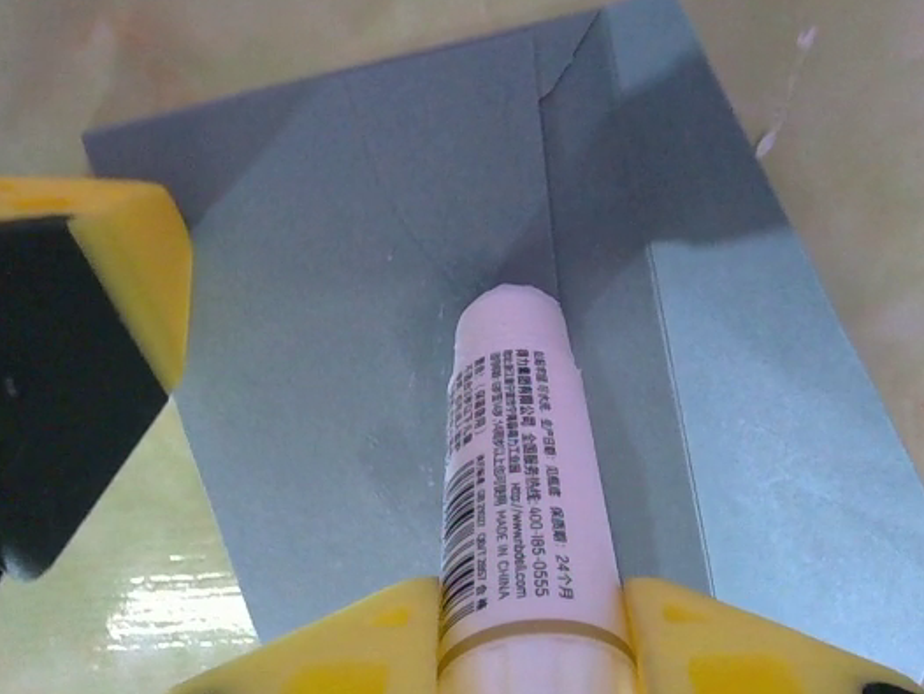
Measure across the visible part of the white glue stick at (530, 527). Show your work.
Real span ≈ 2.2 cm
Edges: (443, 527), (608, 527)
Span in the image = 608 - 443 = 165 px
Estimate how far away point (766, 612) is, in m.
0.170
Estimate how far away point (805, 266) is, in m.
0.152
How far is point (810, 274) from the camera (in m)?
0.153
